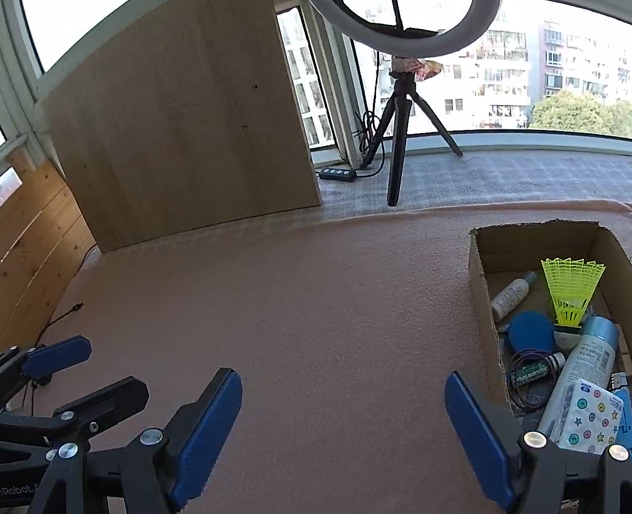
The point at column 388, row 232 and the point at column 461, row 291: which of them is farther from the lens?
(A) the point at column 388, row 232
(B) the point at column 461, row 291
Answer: (A)
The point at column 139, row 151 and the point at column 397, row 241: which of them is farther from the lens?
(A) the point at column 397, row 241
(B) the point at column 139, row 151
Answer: (B)
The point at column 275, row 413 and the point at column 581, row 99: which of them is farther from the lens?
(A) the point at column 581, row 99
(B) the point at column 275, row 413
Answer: (A)
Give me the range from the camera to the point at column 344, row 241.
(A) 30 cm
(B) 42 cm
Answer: (B)
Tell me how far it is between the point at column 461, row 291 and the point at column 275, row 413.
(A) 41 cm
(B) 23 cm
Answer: (B)
